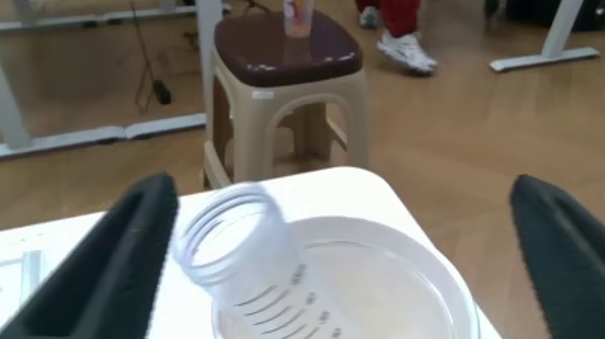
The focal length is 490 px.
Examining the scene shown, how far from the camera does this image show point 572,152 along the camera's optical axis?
1617 millimetres

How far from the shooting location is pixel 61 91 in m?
1.770

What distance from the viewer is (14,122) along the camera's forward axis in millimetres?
1390

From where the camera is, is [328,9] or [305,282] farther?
[328,9]

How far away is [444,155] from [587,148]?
51.6 centimetres

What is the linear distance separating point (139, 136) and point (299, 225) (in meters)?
1.491

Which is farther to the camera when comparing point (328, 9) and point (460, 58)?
point (328, 9)

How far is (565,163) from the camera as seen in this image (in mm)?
1573

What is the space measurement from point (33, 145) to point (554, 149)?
1.646 m

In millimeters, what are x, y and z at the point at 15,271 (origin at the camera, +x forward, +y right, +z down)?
(172, -103, 37)

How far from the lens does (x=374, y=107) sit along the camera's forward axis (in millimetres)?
1773

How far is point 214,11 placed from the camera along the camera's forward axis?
1396 millimetres

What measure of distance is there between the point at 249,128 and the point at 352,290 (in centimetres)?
85.1

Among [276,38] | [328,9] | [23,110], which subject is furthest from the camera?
[328,9]

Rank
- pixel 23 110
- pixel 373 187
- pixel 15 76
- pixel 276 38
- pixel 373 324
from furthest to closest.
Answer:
pixel 15 76 > pixel 23 110 > pixel 276 38 > pixel 373 187 > pixel 373 324

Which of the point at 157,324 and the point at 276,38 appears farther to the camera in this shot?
the point at 276,38

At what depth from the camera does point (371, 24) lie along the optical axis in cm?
232.3

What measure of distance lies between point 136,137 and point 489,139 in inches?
45.51

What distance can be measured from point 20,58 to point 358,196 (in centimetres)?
202.4

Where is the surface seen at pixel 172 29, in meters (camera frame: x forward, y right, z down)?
(2.199, -0.566, -0.608)

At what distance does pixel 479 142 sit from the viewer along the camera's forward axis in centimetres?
163.6

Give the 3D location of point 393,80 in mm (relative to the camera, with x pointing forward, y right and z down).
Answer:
(1927, 351, -341)

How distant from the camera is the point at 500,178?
1490mm
